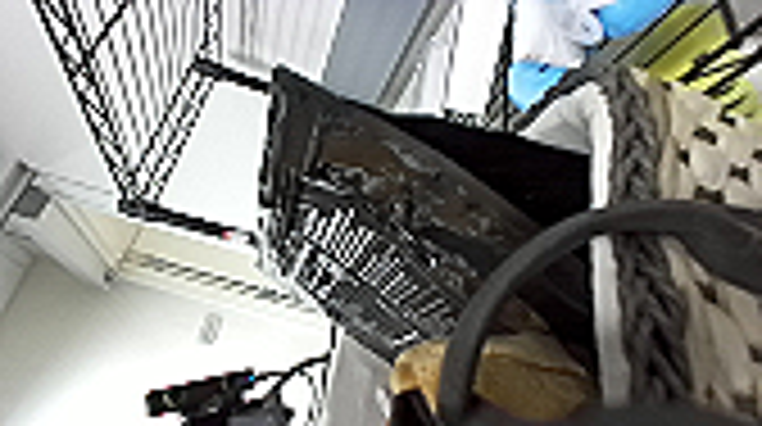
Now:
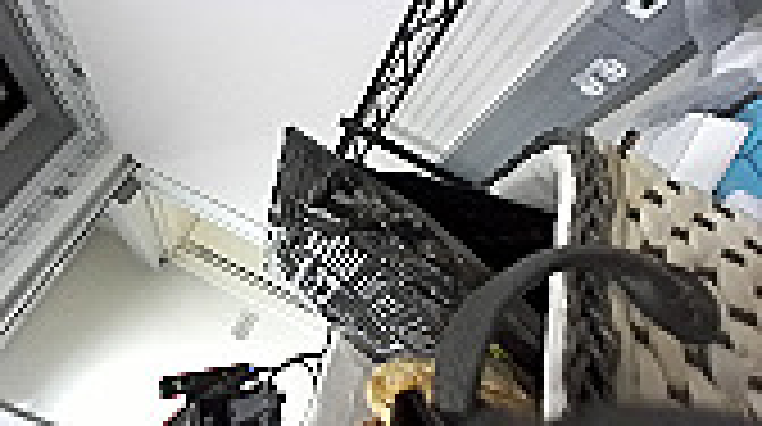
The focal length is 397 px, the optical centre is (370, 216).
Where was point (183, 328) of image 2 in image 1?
[146, 342]
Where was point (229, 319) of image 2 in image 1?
[193, 325]
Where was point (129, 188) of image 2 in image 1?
[34, 200]
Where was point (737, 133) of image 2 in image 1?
out of view
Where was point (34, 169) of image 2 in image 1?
out of view
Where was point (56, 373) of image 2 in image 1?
[13, 417]
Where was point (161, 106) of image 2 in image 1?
[40, 98]
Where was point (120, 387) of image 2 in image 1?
[88, 416]
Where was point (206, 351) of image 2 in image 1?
[175, 360]
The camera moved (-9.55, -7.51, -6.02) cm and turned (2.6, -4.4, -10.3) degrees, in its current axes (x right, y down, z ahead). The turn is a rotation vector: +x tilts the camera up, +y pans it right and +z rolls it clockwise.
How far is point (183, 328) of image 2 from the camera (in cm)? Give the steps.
Match in image 1: (146, 342)
Lens distortion: small
With the camera's turn undone = (146, 342) rotated by (-2.6, 4.4, 10.3) degrees = (162, 318)
Shift in x = 162 − 183 = -21 px
Pixels from centre = 162 − 370 = -208 px
Depth = (focal length × move right − pixels from centre × move ahead) / shift = (397 × (-9.55) − (-208) × (-6.02)) / (-21) = (-3791.35 − 1252.16) / (-21) = -5043.51 / (-21) = 240.2 cm
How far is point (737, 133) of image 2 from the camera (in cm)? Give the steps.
Match in image 1: out of view, so can't triangulate
Depth by eye ≈ 38.2 cm
